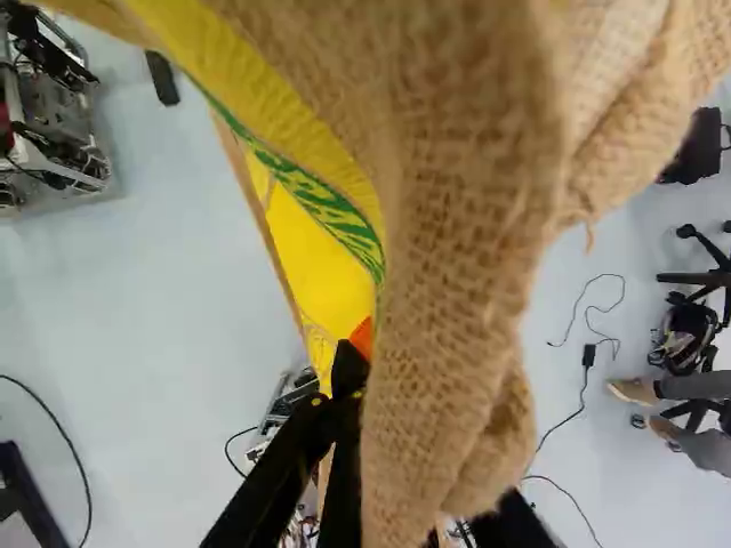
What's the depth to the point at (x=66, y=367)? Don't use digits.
One thousand thirty-two millimetres
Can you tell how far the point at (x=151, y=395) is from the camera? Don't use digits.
One thousand ninety-five millimetres
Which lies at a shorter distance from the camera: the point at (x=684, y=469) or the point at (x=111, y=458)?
The point at (x=111, y=458)
